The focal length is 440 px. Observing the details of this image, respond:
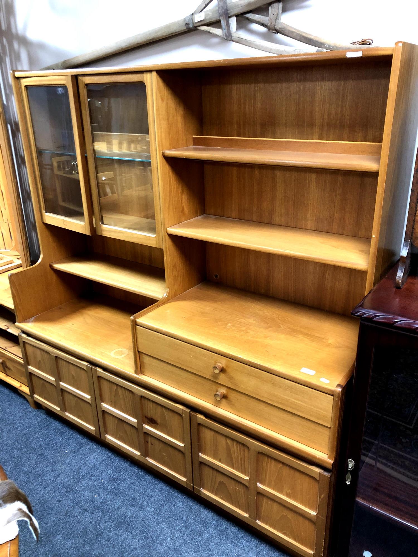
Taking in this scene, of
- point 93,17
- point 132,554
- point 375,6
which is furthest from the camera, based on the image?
point 93,17

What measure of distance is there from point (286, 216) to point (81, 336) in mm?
1101

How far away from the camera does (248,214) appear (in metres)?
1.72

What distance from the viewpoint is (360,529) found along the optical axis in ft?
4.34

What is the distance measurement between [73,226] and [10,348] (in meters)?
0.92

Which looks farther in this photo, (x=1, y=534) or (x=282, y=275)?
(x=282, y=275)

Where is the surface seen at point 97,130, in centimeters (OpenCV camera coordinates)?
(-45, -60, 176)

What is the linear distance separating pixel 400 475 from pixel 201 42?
1641mm

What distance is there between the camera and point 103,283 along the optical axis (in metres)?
2.05

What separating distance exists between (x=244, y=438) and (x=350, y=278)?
670mm

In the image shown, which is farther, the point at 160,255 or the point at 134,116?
the point at 160,255

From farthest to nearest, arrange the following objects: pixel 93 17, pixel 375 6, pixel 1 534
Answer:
pixel 93 17, pixel 375 6, pixel 1 534

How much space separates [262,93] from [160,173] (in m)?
0.46

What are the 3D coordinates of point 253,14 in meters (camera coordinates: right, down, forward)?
(0.15, -0.92, 1.51)

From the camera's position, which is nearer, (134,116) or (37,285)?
(134,116)

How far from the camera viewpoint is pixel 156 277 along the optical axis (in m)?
1.99

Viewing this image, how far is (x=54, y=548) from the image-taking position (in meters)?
1.63

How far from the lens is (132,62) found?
1.91 m

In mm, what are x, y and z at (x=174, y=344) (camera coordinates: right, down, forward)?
(-124, 236, 1557)

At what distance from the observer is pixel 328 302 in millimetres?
1638

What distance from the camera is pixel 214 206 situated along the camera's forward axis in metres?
1.80

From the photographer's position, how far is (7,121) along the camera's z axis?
2615 mm

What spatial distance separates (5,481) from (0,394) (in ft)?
5.38
